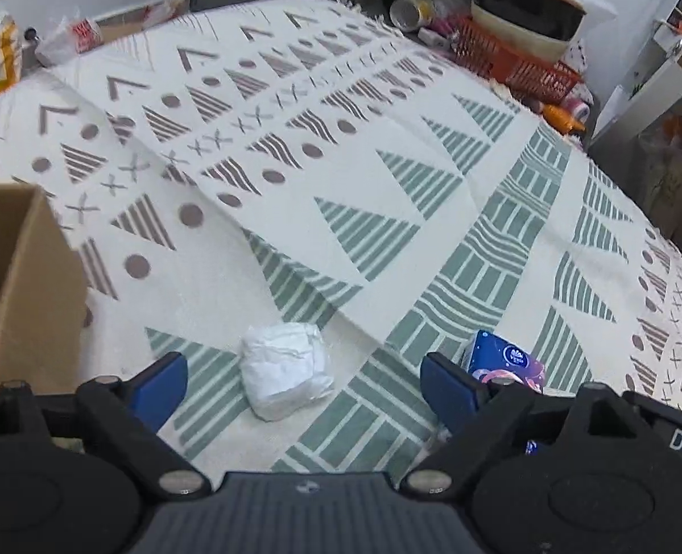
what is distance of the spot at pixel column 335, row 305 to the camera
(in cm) Around 22.9cm.
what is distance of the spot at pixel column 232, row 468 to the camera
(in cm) Around 18.0cm.
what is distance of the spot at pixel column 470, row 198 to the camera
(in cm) Around 33.5cm.
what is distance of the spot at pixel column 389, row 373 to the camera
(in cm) Around 22.5cm.
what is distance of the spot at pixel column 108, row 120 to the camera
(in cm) Around 27.0cm.
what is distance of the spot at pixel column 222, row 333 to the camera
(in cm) Around 21.9cm.
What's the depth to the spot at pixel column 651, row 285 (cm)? Around 35.0cm.
